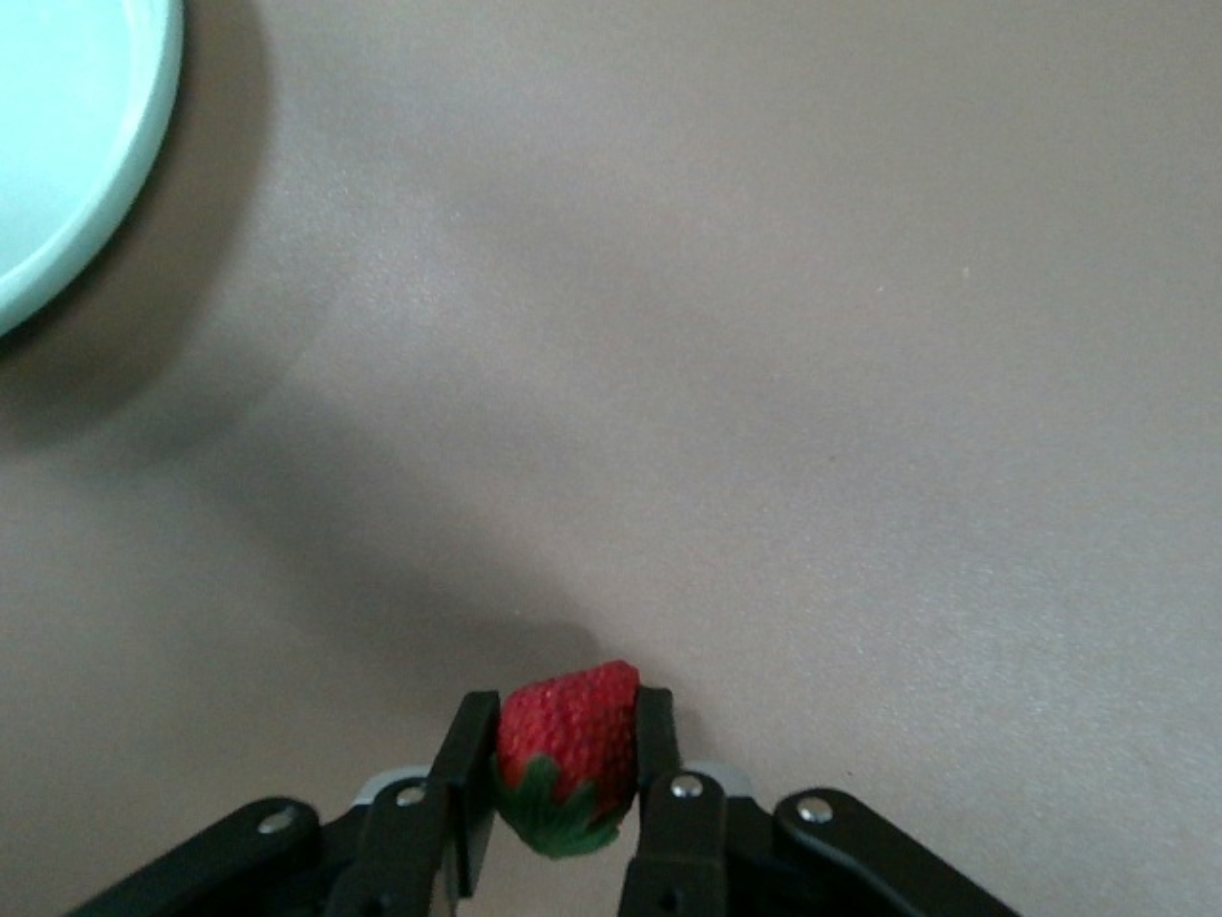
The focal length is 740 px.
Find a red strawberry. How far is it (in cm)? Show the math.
Pixel: (566, 734)
Edge pixels: (563, 855), (567, 675)
Size in pixels = √((567 - 563)² + (855 - 675)²) = 180 px
Physical size ≈ 3.2 cm
Distance = focal length · physical size / size in pixels = 740 · 3.2 / 180 = 13.2 cm
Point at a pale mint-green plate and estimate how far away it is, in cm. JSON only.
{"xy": [86, 65], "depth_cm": 19.7}
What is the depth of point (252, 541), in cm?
18.9
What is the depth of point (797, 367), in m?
0.18
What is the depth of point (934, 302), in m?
0.18
